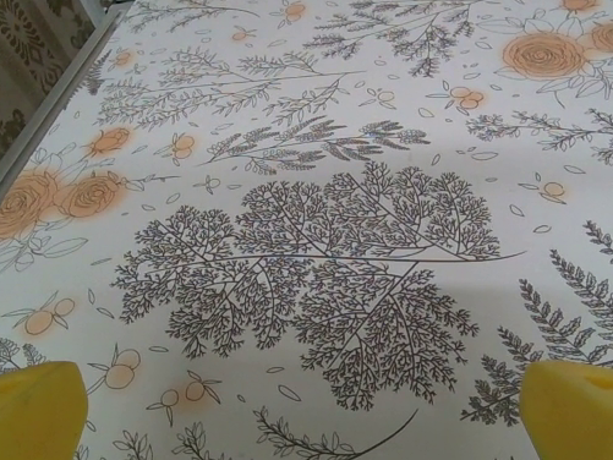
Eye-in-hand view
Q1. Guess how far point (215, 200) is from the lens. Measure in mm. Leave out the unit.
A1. 220

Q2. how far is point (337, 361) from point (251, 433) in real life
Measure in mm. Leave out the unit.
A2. 36

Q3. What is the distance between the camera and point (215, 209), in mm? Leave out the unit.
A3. 216

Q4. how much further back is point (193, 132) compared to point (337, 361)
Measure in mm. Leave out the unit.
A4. 86

